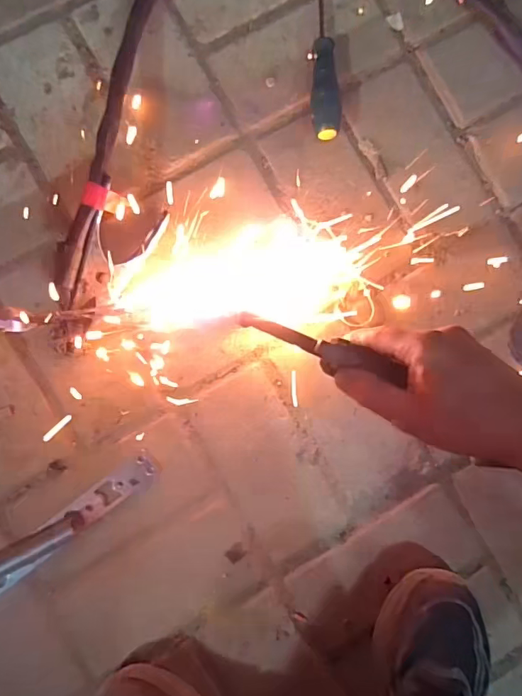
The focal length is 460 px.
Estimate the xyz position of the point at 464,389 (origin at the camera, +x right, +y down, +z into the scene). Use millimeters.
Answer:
(126, 26, 295)

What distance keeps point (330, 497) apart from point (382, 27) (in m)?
0.490

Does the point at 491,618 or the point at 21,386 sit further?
the point at 491,618

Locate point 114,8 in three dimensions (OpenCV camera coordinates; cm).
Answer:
(-14.8, -34.3, 46.0)

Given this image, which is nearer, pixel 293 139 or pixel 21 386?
pixel 21 386

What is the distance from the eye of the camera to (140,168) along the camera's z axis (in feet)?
1.496

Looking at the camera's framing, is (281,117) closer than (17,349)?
No

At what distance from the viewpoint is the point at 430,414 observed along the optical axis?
300mm

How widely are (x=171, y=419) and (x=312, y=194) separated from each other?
271mm

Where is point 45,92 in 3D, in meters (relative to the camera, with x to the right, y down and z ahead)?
(-0.215, -0.254, 0.447)

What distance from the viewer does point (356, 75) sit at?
0.491 metres

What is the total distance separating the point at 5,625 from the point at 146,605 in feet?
0.453

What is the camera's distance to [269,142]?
18.86 inches

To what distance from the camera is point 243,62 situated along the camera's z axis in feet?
1.559

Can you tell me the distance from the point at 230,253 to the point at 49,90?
9.52 inches

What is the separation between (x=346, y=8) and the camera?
493 mm

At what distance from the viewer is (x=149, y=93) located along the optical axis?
18.06 inches

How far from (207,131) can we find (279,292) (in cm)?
17.9

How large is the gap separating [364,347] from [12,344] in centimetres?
33.2

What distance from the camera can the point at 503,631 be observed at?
1.603 feet

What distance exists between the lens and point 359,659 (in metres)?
0.461
